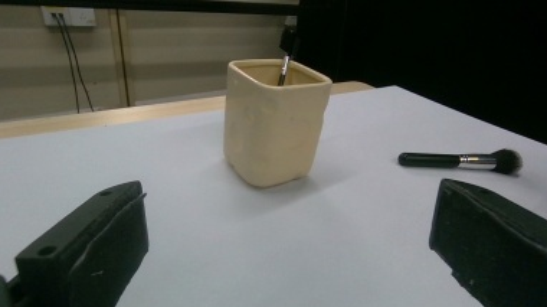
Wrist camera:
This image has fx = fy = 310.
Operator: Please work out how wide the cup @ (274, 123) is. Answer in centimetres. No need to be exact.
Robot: 10
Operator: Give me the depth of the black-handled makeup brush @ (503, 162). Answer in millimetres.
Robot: 398
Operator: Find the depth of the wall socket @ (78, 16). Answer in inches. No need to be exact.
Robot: 46
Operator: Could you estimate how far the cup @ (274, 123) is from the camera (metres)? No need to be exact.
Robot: 0.27
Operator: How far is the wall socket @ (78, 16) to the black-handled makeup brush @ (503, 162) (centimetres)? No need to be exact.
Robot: 139
